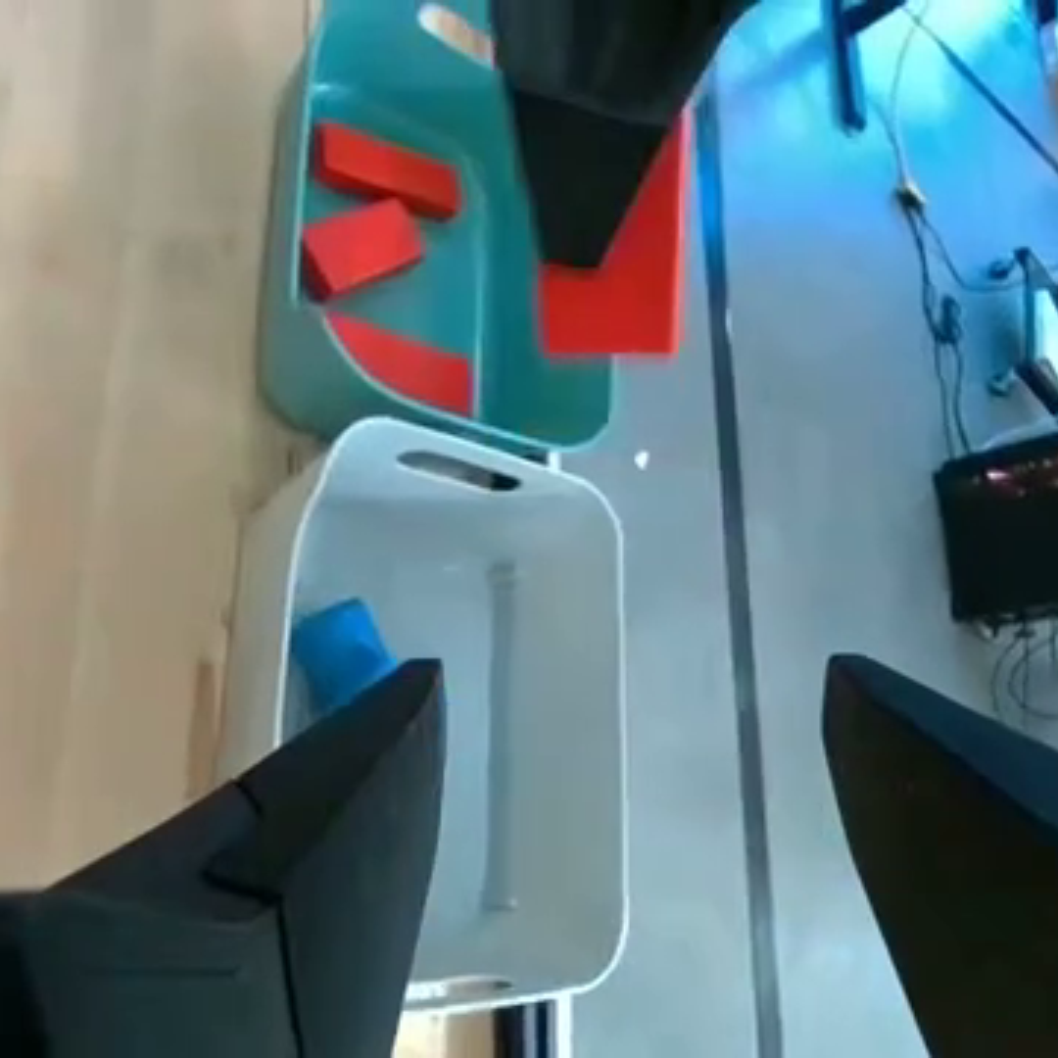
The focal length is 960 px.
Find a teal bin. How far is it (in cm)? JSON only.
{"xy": [383, 77], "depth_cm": 45.5}
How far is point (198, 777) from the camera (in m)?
0.353
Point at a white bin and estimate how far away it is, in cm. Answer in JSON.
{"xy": [430, 527], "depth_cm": 43.4}
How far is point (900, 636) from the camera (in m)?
2.456
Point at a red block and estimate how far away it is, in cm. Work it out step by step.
Location: (365, 239)
Edge pixels: (345, 211), (369, 281)
Apparent span = √((369 - 345)² + (281 - 211)²) = 74 px
True span ≈ 3.3 cm
Distance = focal length · true span / apparent span = 960 · 3.3 / 74 = 42.8 cm
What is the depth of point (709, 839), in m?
1.787
